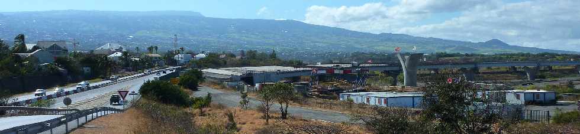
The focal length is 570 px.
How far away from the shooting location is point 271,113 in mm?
43562

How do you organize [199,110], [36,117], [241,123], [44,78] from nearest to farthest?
[36,117]
[241,123]
[199,110]
[44,78]

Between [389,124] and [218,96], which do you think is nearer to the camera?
[389,124]

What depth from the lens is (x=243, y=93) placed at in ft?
205

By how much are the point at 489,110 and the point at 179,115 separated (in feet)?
52.1

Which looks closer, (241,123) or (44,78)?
(241,123)

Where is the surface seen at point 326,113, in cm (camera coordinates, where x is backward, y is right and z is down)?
(-4488, 285, 366)

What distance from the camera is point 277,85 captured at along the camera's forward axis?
40.8m

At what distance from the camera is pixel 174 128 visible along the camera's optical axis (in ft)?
67.4

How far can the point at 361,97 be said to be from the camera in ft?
213

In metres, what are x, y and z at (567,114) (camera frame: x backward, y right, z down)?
(-35.78, 17.29, 2.95)

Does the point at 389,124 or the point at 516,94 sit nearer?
the point at 389,124

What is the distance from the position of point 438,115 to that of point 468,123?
2.89 feet

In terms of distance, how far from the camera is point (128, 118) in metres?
29.2

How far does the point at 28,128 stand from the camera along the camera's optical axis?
657 inches

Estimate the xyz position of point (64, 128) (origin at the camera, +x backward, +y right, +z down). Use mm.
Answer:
(-21891, -8612, 2348)

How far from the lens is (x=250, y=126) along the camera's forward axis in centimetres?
3309

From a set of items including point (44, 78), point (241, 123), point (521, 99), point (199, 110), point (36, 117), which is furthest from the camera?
point (44, 78)

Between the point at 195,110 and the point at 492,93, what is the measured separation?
28.5 meters

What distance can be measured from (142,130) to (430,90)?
9480 mm

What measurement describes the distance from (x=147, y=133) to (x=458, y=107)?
9566mm

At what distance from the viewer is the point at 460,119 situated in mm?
16797

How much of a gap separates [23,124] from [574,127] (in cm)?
2431
